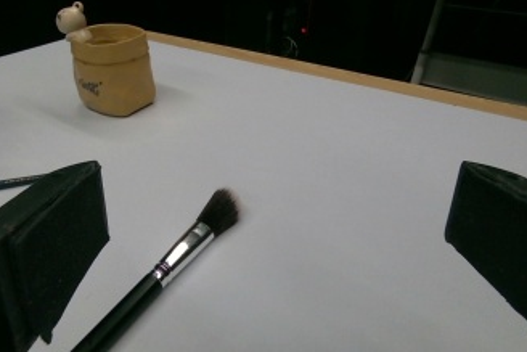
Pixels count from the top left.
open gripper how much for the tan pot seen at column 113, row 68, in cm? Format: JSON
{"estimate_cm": 7.8}

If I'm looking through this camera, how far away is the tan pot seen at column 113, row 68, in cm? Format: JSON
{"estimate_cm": 33.5}

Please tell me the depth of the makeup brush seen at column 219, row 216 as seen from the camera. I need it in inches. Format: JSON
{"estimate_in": 8.8}

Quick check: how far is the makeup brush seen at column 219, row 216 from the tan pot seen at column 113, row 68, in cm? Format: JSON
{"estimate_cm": 19.9}

